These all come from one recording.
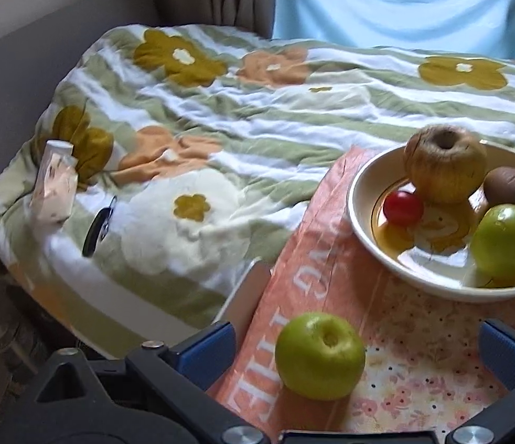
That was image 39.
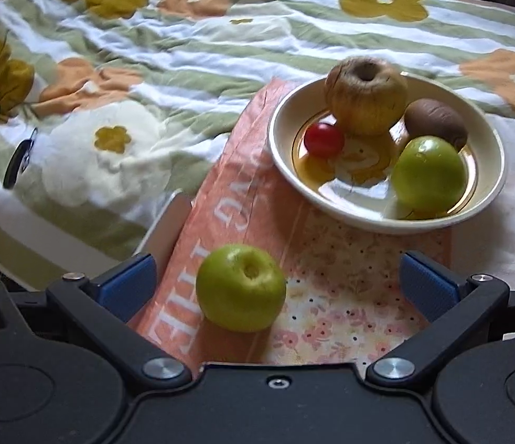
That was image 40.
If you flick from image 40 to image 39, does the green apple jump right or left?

right

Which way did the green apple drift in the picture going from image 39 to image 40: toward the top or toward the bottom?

toward the top

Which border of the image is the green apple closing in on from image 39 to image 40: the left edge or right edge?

left edge

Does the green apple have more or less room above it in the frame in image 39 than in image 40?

more

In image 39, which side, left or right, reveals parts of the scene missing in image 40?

left

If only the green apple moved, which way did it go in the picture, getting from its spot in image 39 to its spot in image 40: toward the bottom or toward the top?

toward the top

